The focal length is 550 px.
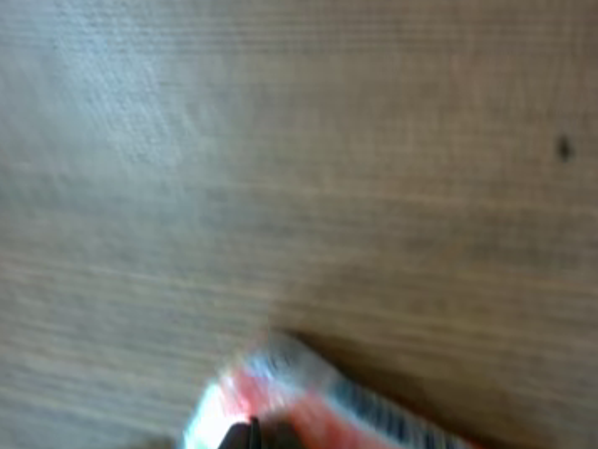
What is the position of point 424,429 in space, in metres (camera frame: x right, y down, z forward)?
(0.025, 0.041, 0.109)

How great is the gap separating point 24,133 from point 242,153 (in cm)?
5.5

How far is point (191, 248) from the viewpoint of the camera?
12.1cm

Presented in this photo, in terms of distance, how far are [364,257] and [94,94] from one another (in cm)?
7.0

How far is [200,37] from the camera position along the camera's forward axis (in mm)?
114

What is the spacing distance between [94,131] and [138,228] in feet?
0.079

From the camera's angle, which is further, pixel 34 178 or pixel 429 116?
pixel 34 178

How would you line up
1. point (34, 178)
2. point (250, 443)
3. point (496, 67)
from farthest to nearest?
1. point (34, 178)
2. point (496, 67)
3. point (250, 443)

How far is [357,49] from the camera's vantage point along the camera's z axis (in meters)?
0.108

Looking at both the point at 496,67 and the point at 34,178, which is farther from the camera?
the point at 34,178

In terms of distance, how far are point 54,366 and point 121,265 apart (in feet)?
0.114

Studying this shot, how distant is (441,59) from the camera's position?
105mm

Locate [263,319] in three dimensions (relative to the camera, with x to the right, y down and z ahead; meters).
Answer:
(-0.008, 0.021, 0.119)

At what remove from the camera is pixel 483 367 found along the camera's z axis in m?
0.111

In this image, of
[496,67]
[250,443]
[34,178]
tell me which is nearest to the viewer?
[250,443]

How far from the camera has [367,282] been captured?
113 millimetres

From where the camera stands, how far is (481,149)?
0.105 m

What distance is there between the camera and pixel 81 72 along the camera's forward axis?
0.396 feet

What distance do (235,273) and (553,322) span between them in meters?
0.065

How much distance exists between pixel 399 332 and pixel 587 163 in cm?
4.7

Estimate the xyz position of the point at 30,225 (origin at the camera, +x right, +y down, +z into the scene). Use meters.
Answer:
(-0.066, 0.000, 0.129)

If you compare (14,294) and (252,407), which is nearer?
(252,407)

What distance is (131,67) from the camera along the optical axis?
0.387 feet
